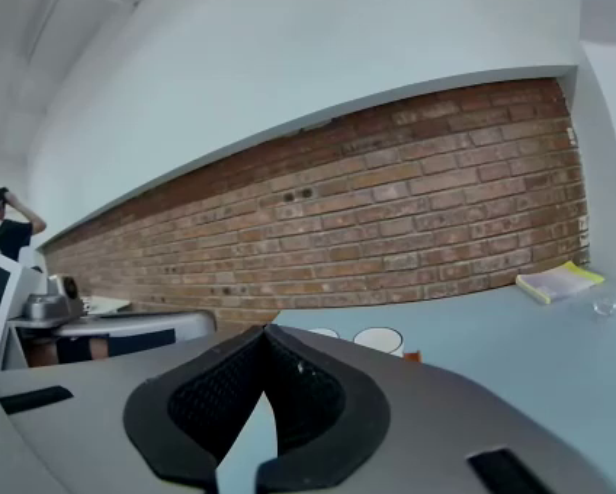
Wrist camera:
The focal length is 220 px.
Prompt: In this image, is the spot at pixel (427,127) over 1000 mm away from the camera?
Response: No

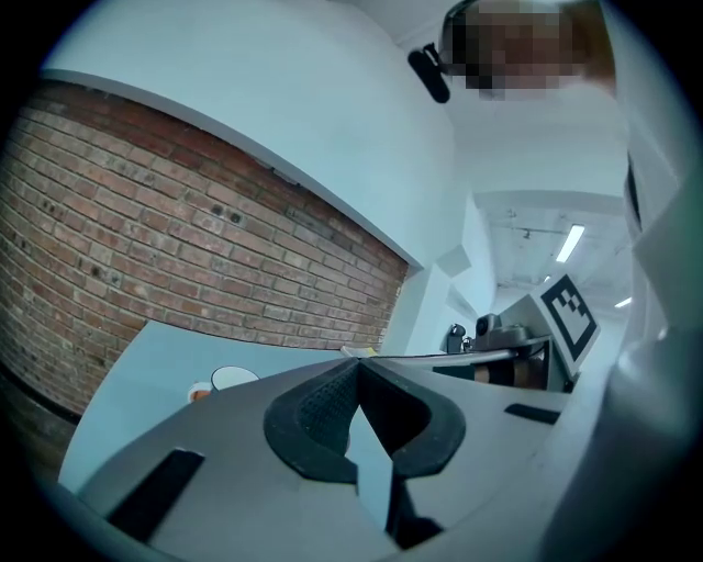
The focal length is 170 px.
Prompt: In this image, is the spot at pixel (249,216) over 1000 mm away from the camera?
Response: No

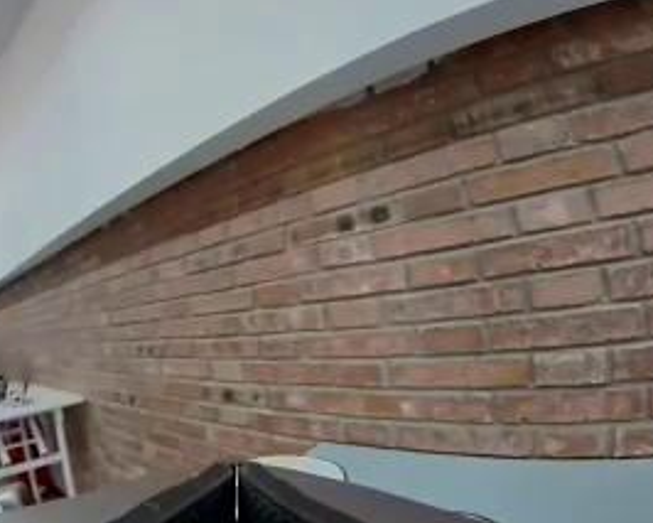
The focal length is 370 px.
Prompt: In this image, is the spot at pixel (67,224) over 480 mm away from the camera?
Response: Yes

